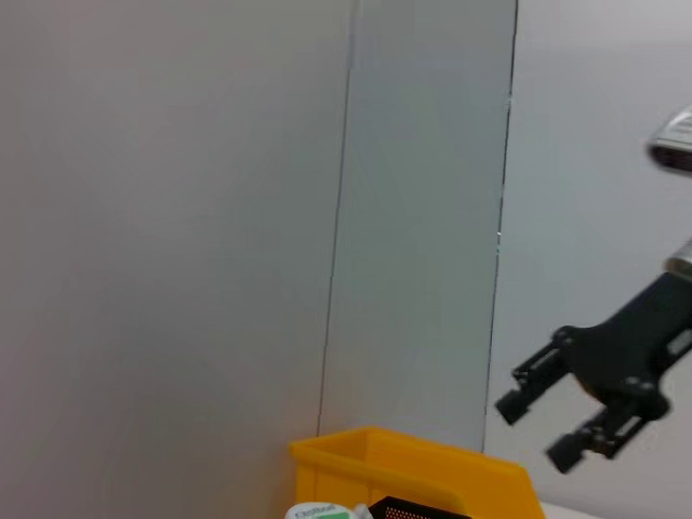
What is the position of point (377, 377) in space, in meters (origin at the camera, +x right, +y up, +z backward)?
(0.047, -0.139, -0.791)

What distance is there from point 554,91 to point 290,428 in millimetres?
663

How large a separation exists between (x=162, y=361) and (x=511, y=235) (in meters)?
0.654

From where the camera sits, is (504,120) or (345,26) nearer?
(345,26)

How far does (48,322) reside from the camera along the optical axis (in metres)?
0.461

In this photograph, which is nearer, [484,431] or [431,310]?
[431,310]

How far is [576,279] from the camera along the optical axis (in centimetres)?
97.6

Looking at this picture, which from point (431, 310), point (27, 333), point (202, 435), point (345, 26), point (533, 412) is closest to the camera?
point (27, 333)

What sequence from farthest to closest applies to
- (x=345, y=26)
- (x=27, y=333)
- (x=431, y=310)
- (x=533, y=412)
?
(x=533, y=412)
(x=431, y=310)
(x=345, y=26)
(x=27, y=333)

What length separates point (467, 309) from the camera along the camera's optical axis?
96.9 cm

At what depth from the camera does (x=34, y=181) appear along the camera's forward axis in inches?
17.57

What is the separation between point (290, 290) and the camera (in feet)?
2.155

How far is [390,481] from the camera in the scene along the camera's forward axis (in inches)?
22.72

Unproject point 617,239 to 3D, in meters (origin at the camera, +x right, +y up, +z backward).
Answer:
(0.399, 0.033, -0.949)

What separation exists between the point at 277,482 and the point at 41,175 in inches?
14.82

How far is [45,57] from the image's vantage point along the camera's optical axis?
446 mm

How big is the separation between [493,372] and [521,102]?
0.425 metres

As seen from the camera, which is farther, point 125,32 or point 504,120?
point 504,120

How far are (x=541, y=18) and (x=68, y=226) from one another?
0.828 metres

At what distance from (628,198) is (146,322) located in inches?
28.25

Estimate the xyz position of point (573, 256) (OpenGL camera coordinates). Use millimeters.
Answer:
(348, 8, -981)

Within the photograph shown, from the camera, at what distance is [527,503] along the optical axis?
637 mm

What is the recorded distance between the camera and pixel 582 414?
0.961 m
